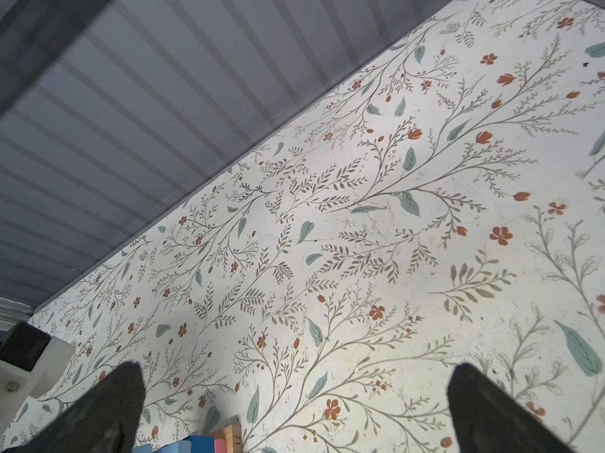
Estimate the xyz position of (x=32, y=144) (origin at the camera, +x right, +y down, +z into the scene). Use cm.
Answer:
(-43.4, -12.5, 48.7)

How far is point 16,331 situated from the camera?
233 mm

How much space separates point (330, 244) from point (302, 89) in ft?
0.929

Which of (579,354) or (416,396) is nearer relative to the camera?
(579,354)

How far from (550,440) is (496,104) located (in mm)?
349

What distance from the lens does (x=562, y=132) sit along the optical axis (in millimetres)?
287

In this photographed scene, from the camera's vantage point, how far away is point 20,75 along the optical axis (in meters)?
0.410

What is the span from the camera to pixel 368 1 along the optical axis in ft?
1.441

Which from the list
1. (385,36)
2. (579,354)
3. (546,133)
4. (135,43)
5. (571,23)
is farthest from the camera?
(385,36)

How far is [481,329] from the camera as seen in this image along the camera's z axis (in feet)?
0.858

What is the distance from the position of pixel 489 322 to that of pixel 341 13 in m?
0.420

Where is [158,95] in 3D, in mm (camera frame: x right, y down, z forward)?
(-226, -193, 473)

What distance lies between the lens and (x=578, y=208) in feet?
0.847

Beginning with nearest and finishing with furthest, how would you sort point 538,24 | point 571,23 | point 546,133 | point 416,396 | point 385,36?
1. point 416,396
2. point 546,133
3. point 571,23
4. point 538,24
5. point 385,36

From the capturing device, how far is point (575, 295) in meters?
0.238

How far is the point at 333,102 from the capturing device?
48.2 cm

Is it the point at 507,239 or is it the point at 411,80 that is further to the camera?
the point at 411,80

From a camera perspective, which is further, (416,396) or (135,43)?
(135,43)

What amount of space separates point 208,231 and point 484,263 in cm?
39.0

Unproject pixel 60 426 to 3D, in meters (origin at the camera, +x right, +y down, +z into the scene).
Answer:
(-0.052, 0.040, 0.069)

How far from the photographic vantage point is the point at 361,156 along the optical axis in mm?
405

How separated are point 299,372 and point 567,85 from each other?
0.375 metres

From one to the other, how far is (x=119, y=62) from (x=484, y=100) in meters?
0.479
